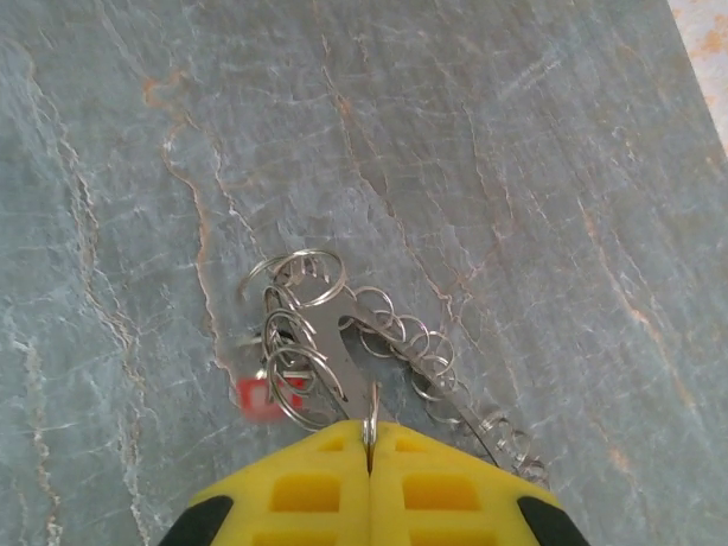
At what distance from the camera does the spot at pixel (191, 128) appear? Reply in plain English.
The camera is separated from the spot at pixel (191, 128) by 21.5cm.
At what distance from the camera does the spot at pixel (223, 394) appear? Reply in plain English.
The camera is separated from the spot at pixel (223, 394) by 18.5cm.
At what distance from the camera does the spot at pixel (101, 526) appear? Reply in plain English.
The camera is separated from the spot at pixel (101, 526) by 15.4cm.
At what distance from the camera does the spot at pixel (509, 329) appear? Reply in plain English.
The camera is separated from the spot at pixel (509, 329) by 27.3cm.
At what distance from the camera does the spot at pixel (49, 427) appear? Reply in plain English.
The camera is separated from the spot at pixel (49, 427) by 15.6cm.
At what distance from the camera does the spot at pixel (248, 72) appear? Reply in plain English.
The camera is separated from the spot at pixel (248, 72) by 24.1cm.
